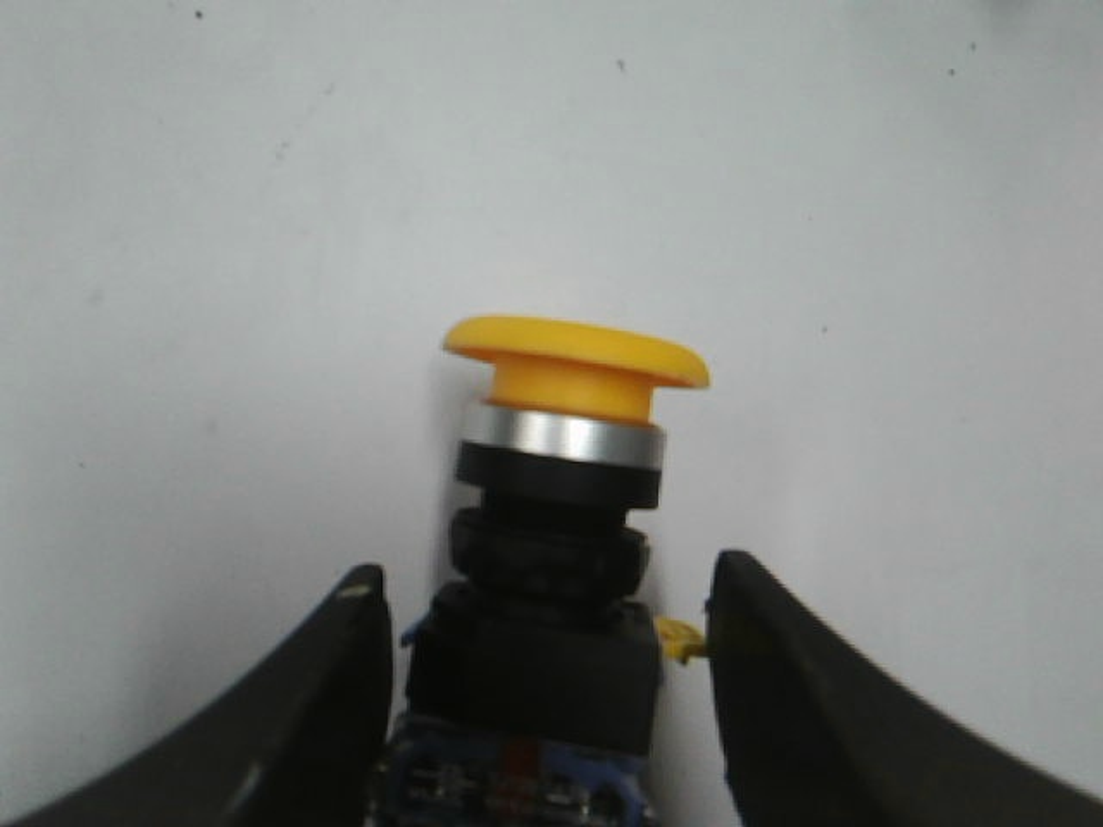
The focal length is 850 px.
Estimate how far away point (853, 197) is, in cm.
15.9
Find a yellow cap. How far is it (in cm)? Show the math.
Location: (573, 369)
Edge pixels: (454, 352), (703, 387)
Apparent size = √((703 - 454)² + (387 - 352)²) = 251 px
True size ≈ 3.3 cm
Distance from the camera = focal length × true size / apparent size = 850 × 3.3 / 251 = 11.2 cm
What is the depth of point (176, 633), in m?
0.134
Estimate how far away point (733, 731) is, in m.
0.098
